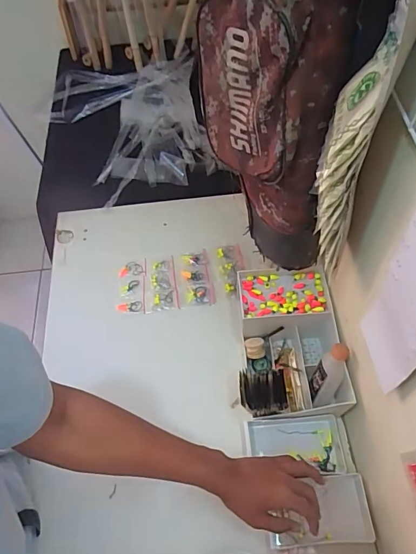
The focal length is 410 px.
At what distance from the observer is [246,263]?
0.788 metres

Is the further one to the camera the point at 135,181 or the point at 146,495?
the point at 135,181

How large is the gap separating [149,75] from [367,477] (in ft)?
3.192

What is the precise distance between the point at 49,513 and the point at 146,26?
111.9 cm

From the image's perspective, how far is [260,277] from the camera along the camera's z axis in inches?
27.18

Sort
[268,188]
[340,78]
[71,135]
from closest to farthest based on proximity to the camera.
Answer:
[340,78]
[268,188]
[71,135]

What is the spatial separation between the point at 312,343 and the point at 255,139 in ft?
1.238

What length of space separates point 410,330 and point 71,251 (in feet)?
2.219

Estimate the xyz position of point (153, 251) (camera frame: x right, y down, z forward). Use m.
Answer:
(-0.110, -0.051, 0.834)

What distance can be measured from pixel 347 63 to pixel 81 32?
2.973 ft

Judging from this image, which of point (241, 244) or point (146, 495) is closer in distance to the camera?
point (146, 495)

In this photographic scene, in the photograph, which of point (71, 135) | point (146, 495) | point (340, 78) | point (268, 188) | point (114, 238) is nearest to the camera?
point (340, 78)

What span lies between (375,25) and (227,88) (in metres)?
0.178

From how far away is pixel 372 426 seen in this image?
550 millimetres

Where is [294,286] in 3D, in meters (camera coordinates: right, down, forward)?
(0.144, 0.017, 0.682)

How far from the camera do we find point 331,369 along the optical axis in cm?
59.5

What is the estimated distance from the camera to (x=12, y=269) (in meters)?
1.620

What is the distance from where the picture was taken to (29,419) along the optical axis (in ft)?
1.142

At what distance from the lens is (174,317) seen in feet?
2.478

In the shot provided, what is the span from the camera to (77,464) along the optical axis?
420mm

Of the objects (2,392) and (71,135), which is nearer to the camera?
(2,392)

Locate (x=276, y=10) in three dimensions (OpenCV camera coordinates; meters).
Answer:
(0.063, -0.243, 0.374)

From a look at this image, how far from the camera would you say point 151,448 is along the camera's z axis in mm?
451
